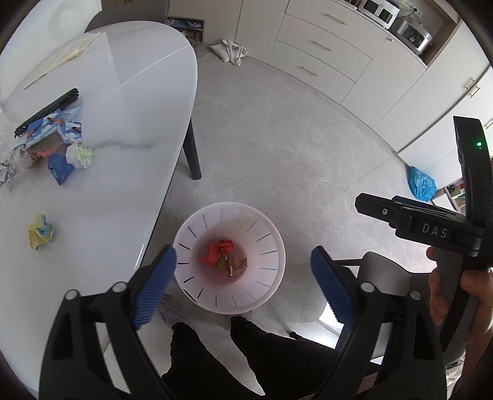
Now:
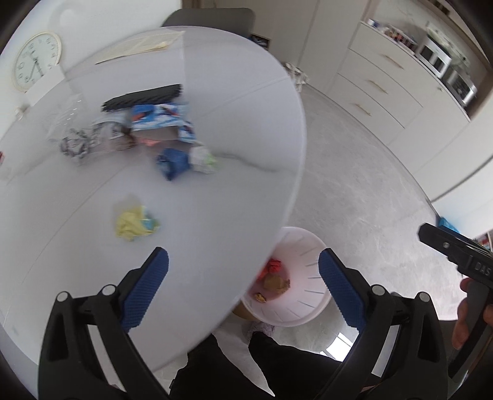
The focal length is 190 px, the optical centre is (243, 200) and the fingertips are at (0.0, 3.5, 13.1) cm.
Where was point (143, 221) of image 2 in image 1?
[40, 229]
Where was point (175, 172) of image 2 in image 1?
[61, 176]
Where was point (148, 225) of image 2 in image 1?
[45, 231]
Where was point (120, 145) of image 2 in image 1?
[28, 164]
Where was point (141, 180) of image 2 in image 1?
[44, 191]
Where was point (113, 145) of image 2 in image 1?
[23, 165]
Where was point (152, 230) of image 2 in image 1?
[49, 236]
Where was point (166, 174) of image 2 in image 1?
[57, 180]
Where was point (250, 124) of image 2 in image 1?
[131, 104]
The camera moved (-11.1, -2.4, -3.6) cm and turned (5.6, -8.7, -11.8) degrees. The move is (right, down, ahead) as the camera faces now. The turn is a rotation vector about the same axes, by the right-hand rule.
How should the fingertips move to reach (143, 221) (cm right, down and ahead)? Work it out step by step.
In image 1: (40, 229)
Lens distortion: too large to triangulate
Depth by eye ≈ 19.4 cm
Right of the camera ≈ -11.3 cm
Down from the camera ≈ 2.3 cm
Offset = (right, down, depth) - fingertips = (-11.3, 2.3, 19.4) - (0.0, 3.5, 13.1) = (-11.3, -1.2, 6.3) cm
Between the fingers? no
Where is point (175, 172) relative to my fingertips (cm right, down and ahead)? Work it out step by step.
In image 1: (61, 176)
Lens distortion: too large to triangulate
Depth by eye ≈ 22.8 cm
Right of the camera ≈ -8.6 cm
Down from the camera ≈ -3.5 cm
Offset = (right, down, depth) - fingertips = (-8.6, -3.5, 22.8) - (0.0, 3.5, 13.1) = (-8.6, -7.0, 9.7) cm
Between the fingers? no
